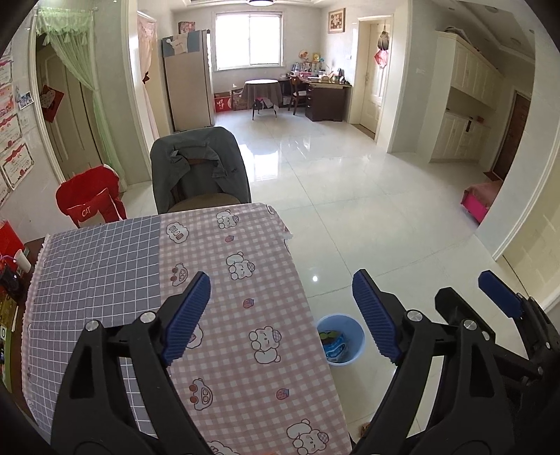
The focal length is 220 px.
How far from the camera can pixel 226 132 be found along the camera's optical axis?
3.432 ft

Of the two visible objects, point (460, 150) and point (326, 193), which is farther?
point (460, 150)

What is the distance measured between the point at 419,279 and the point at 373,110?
304.9cm

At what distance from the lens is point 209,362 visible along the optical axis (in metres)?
0.333

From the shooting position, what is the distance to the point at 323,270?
133.5 centimetres

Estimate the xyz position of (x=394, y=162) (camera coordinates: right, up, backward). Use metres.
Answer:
(1.490, 0.696, -2.493)

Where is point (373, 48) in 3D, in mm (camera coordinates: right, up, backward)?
(1573, 2860, -2602)

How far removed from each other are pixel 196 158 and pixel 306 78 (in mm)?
3305

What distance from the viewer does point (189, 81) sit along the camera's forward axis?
275.6 cm

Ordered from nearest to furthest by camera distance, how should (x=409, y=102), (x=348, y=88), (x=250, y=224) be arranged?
(x=250, y=224)
(x=409, y=102)
(x=348, y=88)

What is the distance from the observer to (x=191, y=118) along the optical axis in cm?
320.5

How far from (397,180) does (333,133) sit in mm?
1395

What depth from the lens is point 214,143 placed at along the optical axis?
106.1cm

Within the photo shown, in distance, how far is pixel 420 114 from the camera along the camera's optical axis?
7.980ft

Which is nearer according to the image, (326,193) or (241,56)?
(326,193)

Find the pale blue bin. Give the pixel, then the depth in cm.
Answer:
[341,338], 89.1 cm

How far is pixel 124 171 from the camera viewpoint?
6.325ft

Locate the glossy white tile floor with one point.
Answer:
[350,196]

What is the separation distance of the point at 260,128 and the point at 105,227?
2997mm
